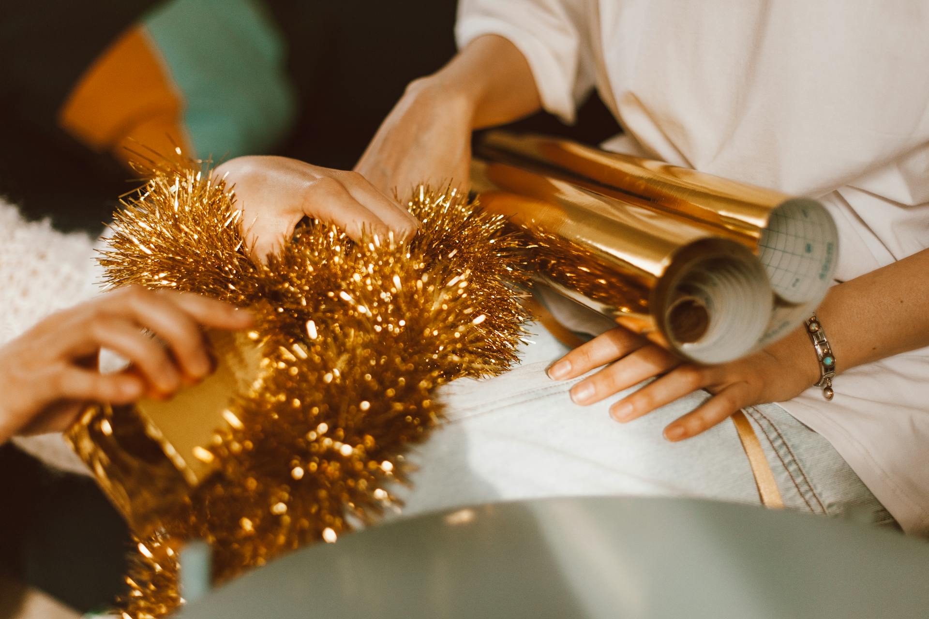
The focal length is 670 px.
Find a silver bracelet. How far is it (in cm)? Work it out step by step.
Location: (822, 355)
Edge pixels: (814, 314), (831, 399)
Span in the image = √((831 - 814)² + (399 - 314)²) = 87 px
Physical span ≈ 6.4 cm
Distance = focal length × physical span / span in the image = 670 × 6.4 / 87 = 49.3 cm
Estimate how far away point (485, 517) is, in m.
0.367
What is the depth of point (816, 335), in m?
0.493
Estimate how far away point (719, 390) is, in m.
0.466
